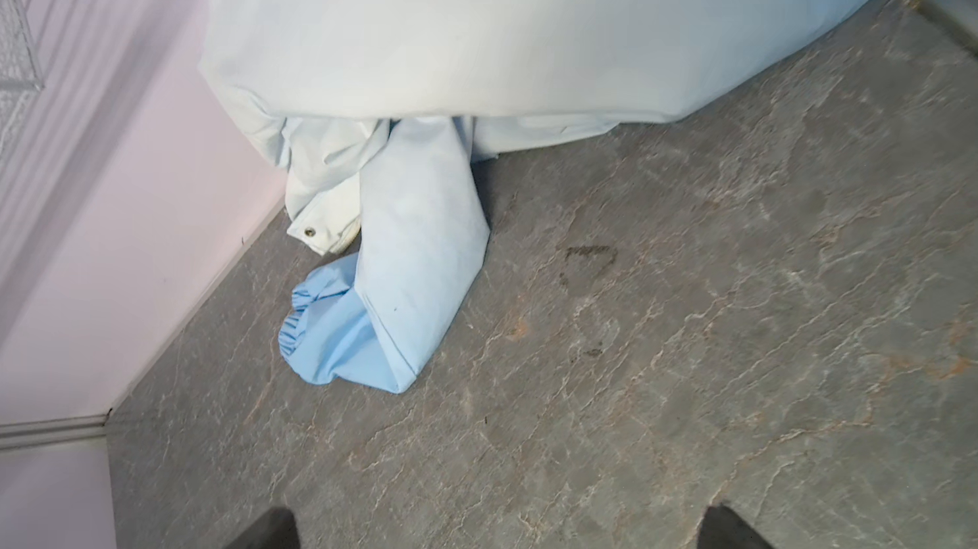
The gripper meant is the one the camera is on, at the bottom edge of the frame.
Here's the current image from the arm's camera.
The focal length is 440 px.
How much should the claw move across and up or down to aim at the jacket @ (474, 22) (inches)?

0.3 to the left, 3.8 up

fingertips to the jacket @ (474, 22), forward component along the gripper's axis only (inches)?

7.9

